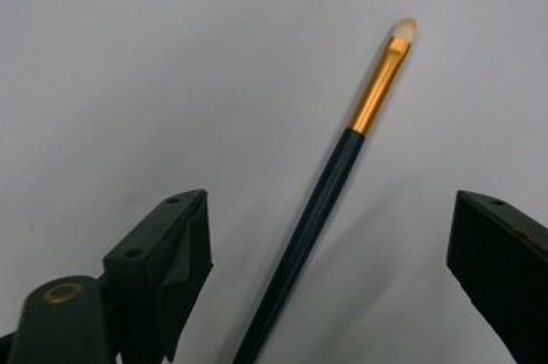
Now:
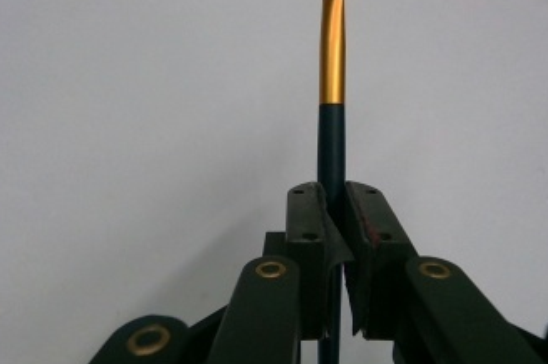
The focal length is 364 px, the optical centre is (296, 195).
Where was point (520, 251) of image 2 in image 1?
[529, 118]
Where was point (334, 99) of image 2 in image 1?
moved
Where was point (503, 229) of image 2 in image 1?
[510, 90]
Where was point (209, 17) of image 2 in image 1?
out of view
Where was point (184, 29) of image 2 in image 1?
out of view
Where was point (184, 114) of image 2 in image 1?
out of view
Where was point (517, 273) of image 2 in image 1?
[521, 146]
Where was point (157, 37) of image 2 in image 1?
out of view
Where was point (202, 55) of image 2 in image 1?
out of view
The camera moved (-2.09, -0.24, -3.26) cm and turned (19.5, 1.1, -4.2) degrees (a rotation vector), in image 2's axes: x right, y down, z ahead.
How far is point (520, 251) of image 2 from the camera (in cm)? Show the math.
Match in image 1: (529, 118)
Lens distortion: small
Corrected for the turn = (529, 118) rotated by (-19.5, -1.1, 4.2) degrees = (518, 260)
Parallax in y = 260 - 251 = 9 px, too small to triangulate
Depth by eye ~ 16.3 cm
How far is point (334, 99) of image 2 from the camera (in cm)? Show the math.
Match in image 1: it moved, so can't triangulate
Depth by eye ~ 8.8 cm
